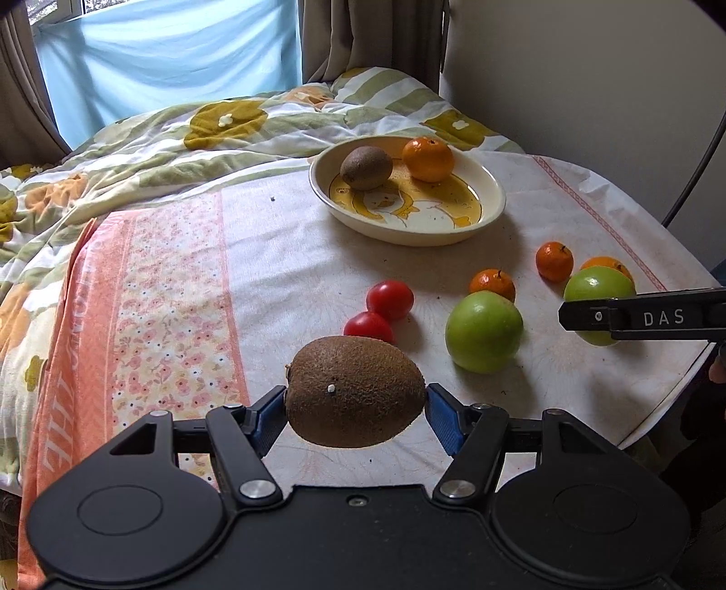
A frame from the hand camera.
estimated depth of the orange at (428,159) = 12.7 inches
farther of the wall at (590,82) and the spot at (311,460) = the wall at (590,82)
camera range to the cream plate at (492,200) = 12.2 inches
